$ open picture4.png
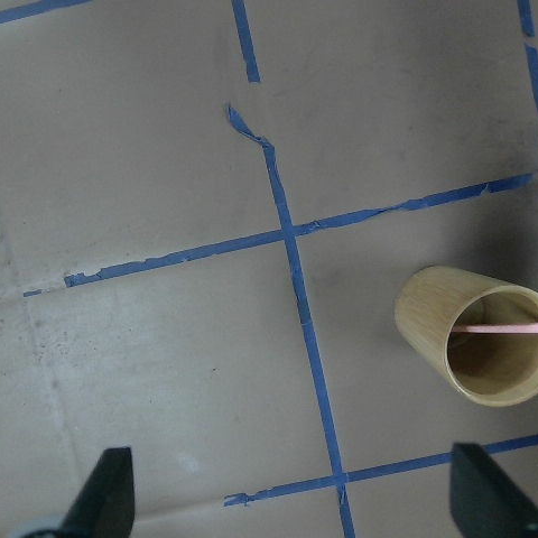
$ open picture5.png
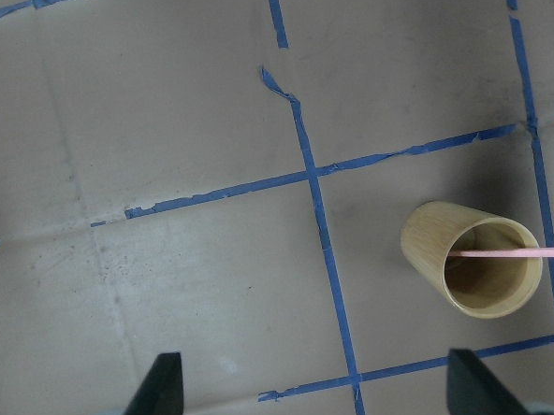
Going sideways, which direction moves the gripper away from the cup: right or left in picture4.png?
Left.
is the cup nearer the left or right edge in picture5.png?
Right.
